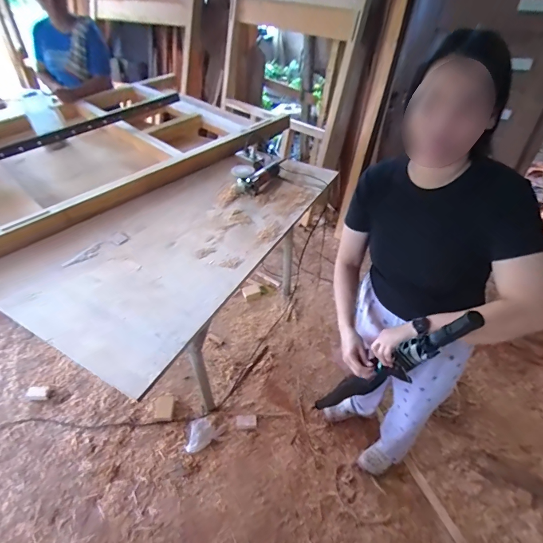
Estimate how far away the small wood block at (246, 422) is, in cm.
155.0
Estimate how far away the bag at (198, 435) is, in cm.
149.5
